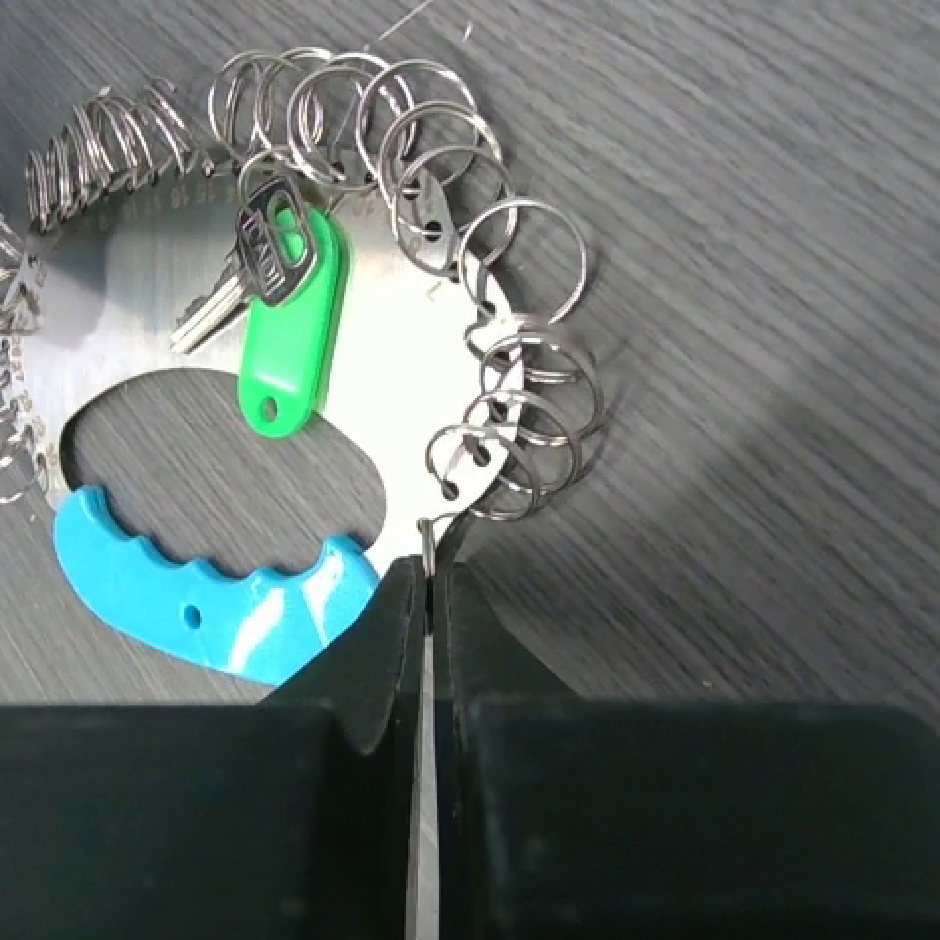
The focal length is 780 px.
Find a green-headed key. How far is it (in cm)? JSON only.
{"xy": [291, 248], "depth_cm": 16.0}
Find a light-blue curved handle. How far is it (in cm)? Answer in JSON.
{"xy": [252, 628], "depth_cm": 18.1}
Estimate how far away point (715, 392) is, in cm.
12.3
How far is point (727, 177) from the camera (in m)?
0.119
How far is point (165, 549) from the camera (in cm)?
20.0
